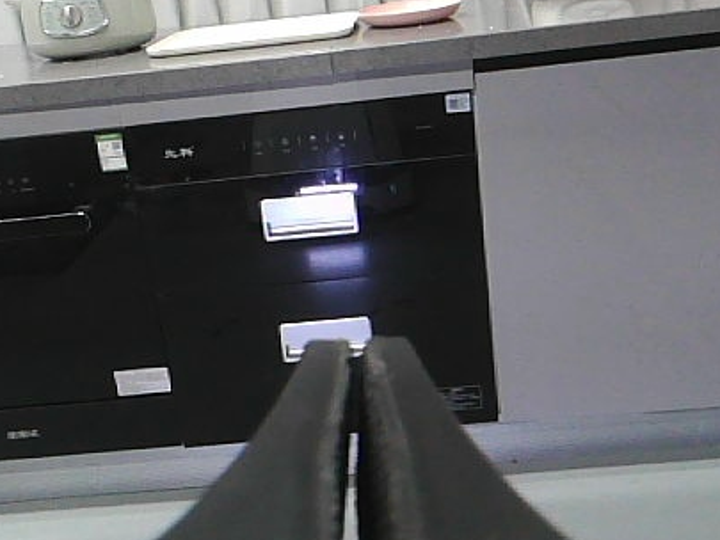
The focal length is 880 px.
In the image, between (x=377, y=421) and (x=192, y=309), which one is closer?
(x=377, y=421)

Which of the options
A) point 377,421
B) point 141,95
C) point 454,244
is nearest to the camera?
point 377,421

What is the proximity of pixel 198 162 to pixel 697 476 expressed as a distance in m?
1.049

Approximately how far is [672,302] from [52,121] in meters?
1.108

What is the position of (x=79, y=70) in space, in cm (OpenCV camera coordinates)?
(-48.6, -34.6, 150.1)

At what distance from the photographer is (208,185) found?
4.928 feet

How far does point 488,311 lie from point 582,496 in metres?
0.369

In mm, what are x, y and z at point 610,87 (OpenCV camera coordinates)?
(404, -294, 1403)

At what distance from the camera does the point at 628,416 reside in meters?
1.666

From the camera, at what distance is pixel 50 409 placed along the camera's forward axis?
1.689 metres

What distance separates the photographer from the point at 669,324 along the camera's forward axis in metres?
1.576

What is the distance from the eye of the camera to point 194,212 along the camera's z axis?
4.995ft

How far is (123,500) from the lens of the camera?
5.792 feet

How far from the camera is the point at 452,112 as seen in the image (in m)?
1.436

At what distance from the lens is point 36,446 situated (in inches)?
67.96

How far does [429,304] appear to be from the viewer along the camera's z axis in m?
1.580

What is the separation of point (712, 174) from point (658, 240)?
14.0 centimetres

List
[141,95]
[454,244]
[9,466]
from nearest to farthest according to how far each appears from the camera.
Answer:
[141,95] < [454,244] < [9,466]

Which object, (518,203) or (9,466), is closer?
(518,203)

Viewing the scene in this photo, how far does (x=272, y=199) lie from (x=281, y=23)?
42.1 cm

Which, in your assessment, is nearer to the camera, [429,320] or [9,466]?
[429,320]

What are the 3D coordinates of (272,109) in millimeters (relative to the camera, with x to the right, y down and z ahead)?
(-145, -266, 1442)

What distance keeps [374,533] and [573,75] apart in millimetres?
1382
